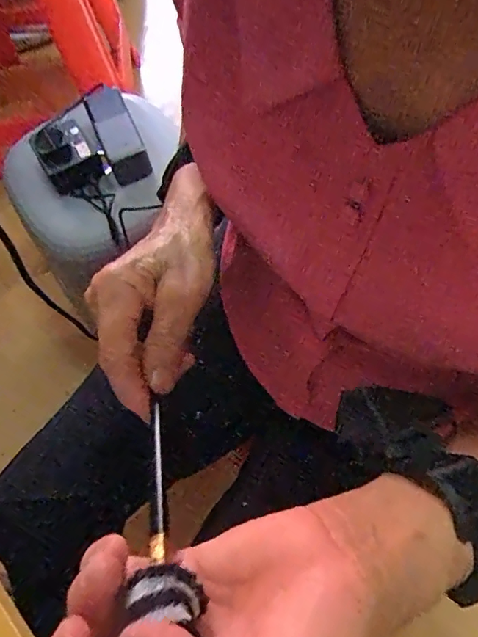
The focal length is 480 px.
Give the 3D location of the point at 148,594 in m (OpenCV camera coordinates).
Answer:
(-0.033, 0.102, 0.178)

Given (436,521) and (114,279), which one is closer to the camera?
(436,521)

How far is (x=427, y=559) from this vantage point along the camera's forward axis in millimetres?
199

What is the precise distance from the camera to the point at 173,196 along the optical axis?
0.327 m

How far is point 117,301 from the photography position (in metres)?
0.266

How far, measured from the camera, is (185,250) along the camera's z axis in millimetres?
284

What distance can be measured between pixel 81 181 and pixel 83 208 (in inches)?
1.41

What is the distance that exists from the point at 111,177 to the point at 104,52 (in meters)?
0.367

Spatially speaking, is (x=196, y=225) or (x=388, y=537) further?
(x=196, y=225)

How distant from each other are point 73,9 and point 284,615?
92.9cm

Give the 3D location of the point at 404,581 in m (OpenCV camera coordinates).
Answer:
(0.065, 0.103, 0.188)

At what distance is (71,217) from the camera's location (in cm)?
67.4

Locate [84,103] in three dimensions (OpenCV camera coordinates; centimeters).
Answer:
(-21.7, -30.4, 68.3)

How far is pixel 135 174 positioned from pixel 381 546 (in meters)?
0.603

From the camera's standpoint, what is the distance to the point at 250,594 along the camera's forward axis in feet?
0.602

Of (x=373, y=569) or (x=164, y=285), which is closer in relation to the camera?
(x=373, y=569)

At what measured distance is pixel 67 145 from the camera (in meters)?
0.659

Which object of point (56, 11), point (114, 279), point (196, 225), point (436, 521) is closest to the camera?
point (436, 521)

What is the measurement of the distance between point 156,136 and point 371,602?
0.655 metres

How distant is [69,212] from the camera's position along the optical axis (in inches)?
26.46

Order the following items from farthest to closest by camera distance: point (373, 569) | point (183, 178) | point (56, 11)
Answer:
point (56, 11) > point (183, 178) > point (373, 569)

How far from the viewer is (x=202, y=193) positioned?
0.317m

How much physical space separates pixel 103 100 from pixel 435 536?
0.670 meters
